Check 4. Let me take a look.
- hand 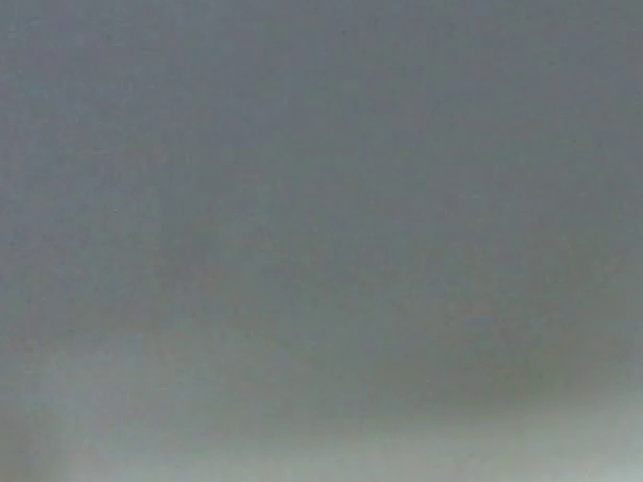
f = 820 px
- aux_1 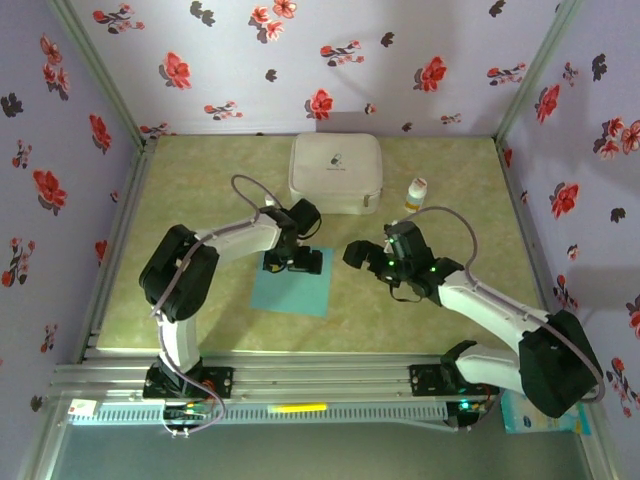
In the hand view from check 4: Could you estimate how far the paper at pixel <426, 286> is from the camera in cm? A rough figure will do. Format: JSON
{"value_cm": 10}

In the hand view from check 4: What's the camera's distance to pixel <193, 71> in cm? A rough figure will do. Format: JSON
{"value_cm": 9}

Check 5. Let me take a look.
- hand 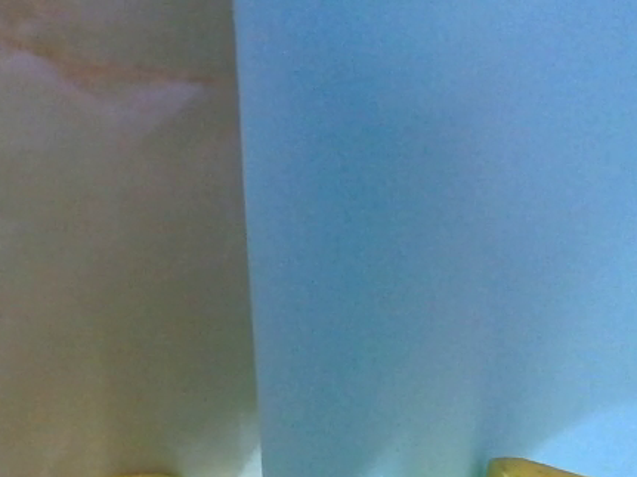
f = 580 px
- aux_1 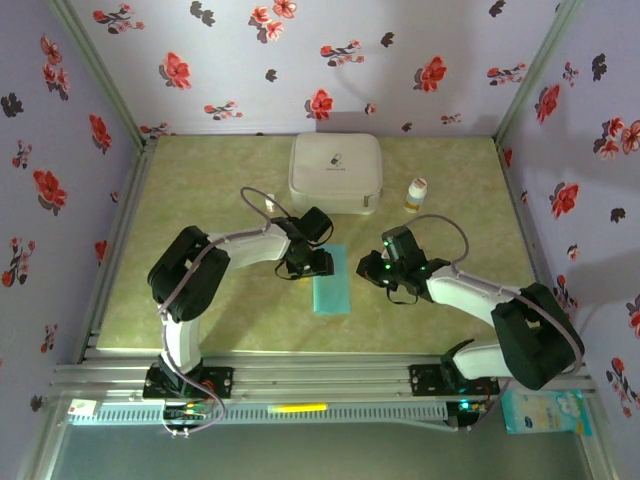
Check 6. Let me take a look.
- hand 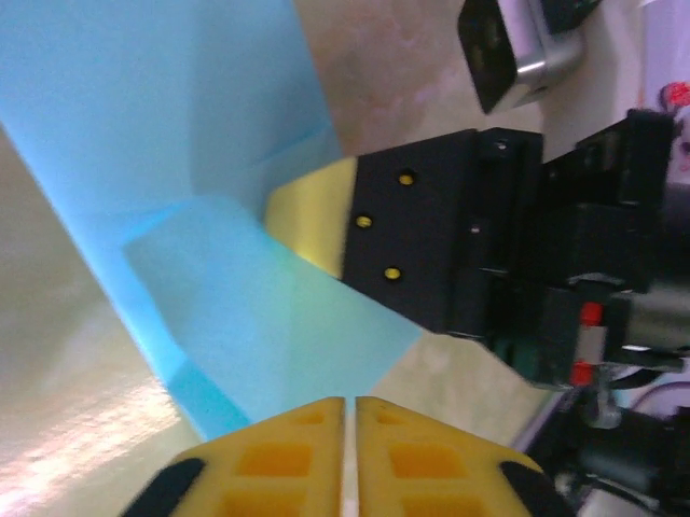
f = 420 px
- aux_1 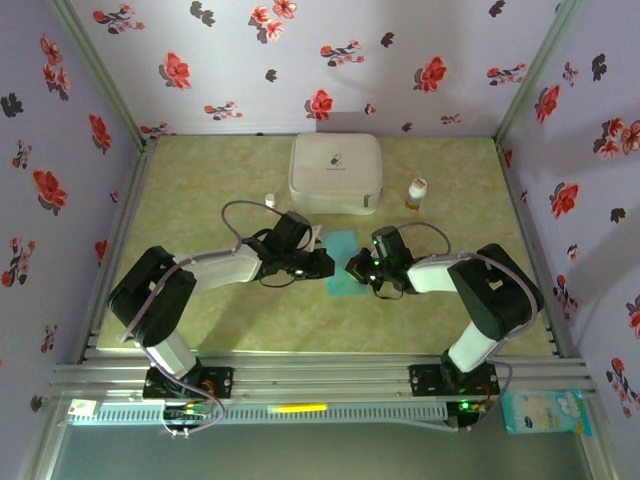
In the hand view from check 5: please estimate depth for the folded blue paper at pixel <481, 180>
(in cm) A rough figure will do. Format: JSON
{"value_cm": 8}

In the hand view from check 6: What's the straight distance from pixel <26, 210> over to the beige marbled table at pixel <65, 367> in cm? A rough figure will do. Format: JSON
{"value_cm": 4}

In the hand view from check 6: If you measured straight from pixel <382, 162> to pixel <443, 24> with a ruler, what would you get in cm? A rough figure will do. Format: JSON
{"value_cm": 13}

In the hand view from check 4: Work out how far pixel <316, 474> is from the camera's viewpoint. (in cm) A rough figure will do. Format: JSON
{"value_cm": 11}

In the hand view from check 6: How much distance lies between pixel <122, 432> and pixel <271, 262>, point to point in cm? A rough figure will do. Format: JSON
{"value_cm": 7}

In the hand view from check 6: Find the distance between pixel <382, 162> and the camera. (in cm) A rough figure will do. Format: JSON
{"value_cm": 12}

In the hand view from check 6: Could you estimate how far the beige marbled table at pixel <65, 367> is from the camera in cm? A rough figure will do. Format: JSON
{"value_cm": 11}

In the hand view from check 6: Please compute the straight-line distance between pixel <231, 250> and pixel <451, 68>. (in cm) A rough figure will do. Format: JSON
{"value_cm": 15}

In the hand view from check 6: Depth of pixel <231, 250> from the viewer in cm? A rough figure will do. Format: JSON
{"value_cm": 14}

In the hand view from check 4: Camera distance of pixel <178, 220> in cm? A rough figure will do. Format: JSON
{"value_cm": 9}

